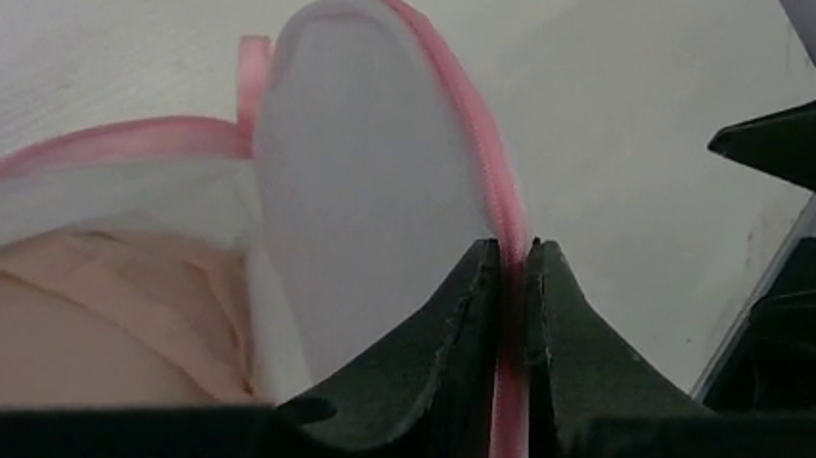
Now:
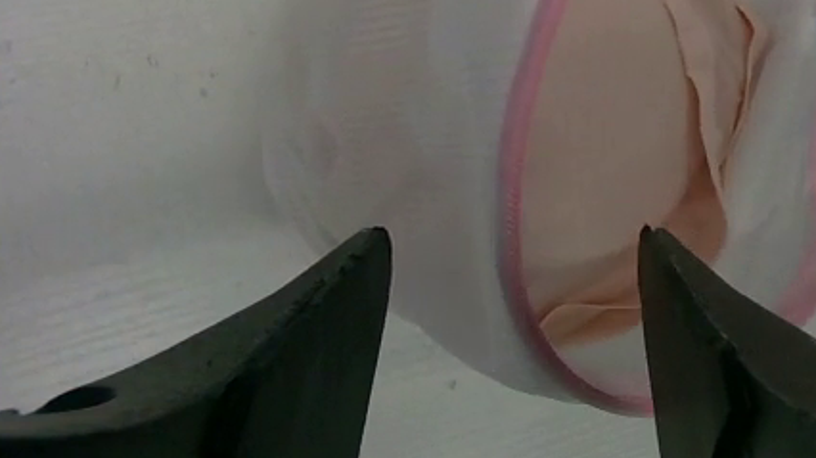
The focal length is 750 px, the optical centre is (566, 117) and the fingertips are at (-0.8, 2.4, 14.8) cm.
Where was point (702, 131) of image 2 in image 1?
[208, 390]
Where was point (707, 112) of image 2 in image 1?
[206, 372]
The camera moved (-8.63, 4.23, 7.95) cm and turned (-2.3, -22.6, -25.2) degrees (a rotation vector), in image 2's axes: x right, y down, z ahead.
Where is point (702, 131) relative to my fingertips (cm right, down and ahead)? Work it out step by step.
In image 1: (208, 390)
Lens distortion: small
Corrected for the turn = (208, 390) rotated by (2.3, 22.6, 25.2) degrees = (458, 232)
Shift in x = 458 - 702 = -244 px
Pixels from centre = 458 - 566 = -108 px
Depth = (focal length × move right - pixels from centre × move ahead) / shift = (750 × (-8.63) - (-108) × 7.95) / (-244) = (-6472.5 - (-858.6)) / (-244) = -5613.9 / (-244) = 23.0 cm
Right of the camera = (x - centre x) × depth / focal length = (702 - 566) × 23.0 / 750 = 4.2 cm
Down from the camera = (y - centre y) × depth / focal length = (131 - 117) × 23.0 / 750 = 0.4 cm
From the fingertips = (right, down, depth) - fingertips = (4.2, 0.4, 23.0) - (-0.8, 2.4, 14.8) = (5.0, -2.0, 8.2) cm
Is that point where the fingertips would close? no
